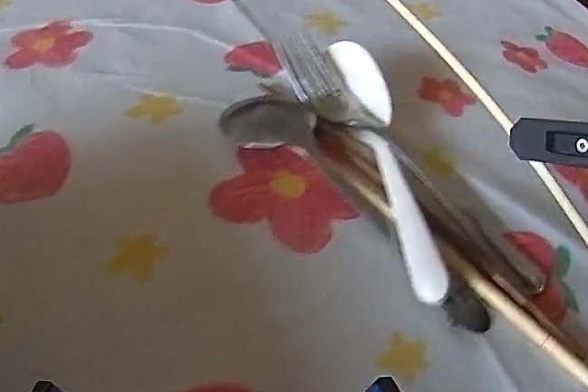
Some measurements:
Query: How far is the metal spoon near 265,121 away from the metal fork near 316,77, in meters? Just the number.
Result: 0.052
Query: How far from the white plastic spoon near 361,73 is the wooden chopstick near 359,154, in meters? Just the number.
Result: 0.049
